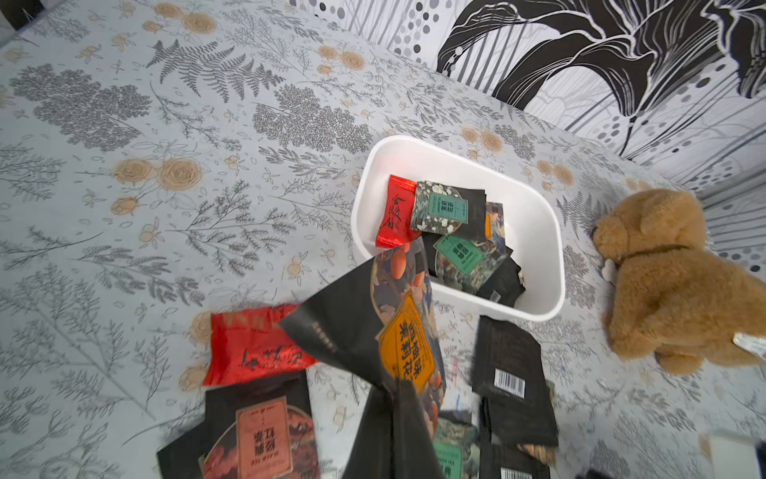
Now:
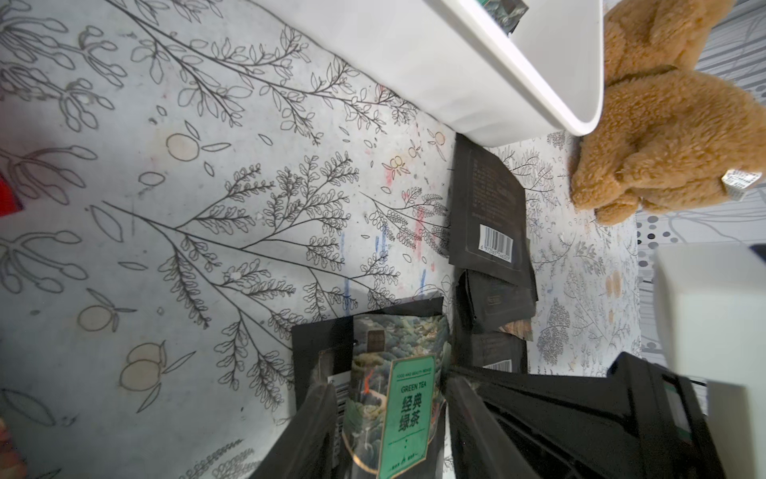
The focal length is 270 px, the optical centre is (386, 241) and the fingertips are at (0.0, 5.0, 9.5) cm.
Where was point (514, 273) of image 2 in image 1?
[526, 406]
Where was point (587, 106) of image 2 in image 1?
[553, 302]
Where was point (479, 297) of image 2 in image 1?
[496, 418]
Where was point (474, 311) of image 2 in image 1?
[492, 428]
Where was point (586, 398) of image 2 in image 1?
out of view
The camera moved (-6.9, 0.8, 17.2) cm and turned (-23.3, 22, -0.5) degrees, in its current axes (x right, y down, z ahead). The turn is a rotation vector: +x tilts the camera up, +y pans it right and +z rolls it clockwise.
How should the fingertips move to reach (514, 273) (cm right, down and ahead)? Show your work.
Same point in image 1: (526, 406)
Lens distortion: small
Without the rotation = (526, 406) rotated by (23.3, -22, 0.5) degrees = (400, 271)
Parallax in x = 400 − 514 = -114 px
Pixels from centre = 400 − 386 = 14 px
Depth = (focal length × move right − pixels from centre × move ahead) ÷ parallax = (270 × (-6.9) − 14 × 17.2) ÷ (-114) = (-1863 − 240.8) ÷ (-114) = -2103.8 ÷ (-114) = 18.5 cm
Right of the camera ≈ 8.7 cm
Down from the camera ≈ 2.0 cm
Offset = (right, down, depth) − fingertips = (8.7, 2.0, 18.5) − (0.0, 5.0, 9.5) = (8.7, -3.0, 9.0) cm
Would closing now pinch that exact spot? no
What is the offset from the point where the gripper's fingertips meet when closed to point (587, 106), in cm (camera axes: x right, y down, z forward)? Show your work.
Same point in image 1: (553, 302)
Lens distortion: small
Without the rotation = (553, 302) rotated by (23.3, -22, 0.5) degrees = (431, 189)
Parallax in x = 431 − 587 = -156 px
Pixels from centre = 431 − 386 = 45 px
Depth = (focal length × move right − pixels from centre × move ahead) ÷ parallax = (270 × (-6.9) − 45 × 17.2) ÷ (-156) = (-1863 − 774) ÷ (-156) = -2637 ÷ (-156) = 16.9 cm
Right of the camera ≈ 12.6 cm
Down from the camera ≈ -7.9 cm
Offset = (right, down, depth) − fingertips = (12.6, -7.9, 16.9) − (0.0, 5.0, 9.5) = (12.6, -12.9, 7.4) cm
Would closing now pinch that exact spot? no
